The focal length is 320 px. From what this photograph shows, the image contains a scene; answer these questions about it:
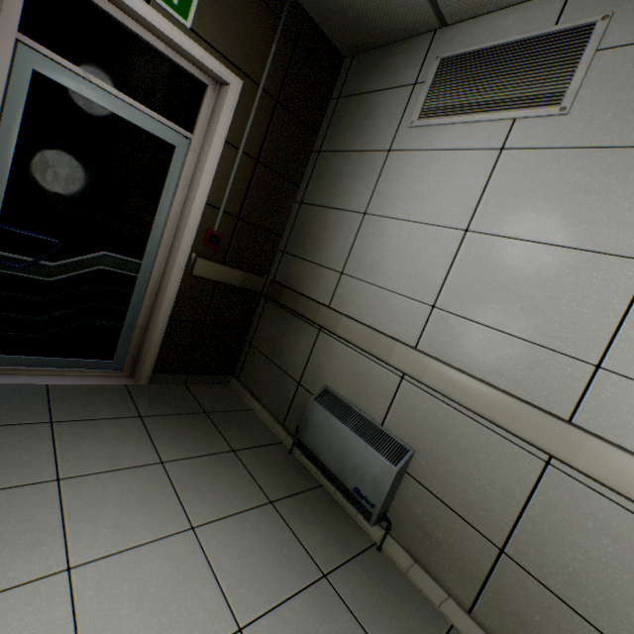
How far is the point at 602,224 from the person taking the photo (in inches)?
57.6

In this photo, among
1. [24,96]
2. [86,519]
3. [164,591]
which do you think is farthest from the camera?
[24,96]

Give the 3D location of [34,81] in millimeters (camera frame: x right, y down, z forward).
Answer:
(-1647, -1370, 1846)

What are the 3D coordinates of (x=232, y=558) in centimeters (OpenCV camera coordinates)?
(-40, 115, 151)

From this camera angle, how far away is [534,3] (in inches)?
71.9

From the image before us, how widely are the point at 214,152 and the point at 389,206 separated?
140 cm

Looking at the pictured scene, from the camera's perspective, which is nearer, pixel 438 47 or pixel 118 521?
pixel 118 521

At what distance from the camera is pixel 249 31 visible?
7.62ft

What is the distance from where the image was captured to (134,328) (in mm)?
2672

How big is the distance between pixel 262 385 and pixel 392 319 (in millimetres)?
1468

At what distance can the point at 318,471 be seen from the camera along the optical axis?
234 cm

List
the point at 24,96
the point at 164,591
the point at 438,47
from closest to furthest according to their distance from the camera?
the point at 164,591 < the point at 24,96 < the point at 438,47

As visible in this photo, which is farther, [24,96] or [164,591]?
[24,96]

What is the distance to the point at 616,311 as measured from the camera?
1383 millimetres

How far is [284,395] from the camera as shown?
274 cm

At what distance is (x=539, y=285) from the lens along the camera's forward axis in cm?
159

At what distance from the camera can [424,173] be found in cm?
214

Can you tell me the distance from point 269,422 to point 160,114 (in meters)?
2.55

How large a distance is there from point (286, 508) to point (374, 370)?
1.02 m

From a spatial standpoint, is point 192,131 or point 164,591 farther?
point 192,131

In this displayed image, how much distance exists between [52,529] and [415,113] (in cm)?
311

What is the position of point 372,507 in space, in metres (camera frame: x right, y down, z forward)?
(0.33, 1.13, 1.87)

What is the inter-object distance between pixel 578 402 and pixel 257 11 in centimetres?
320
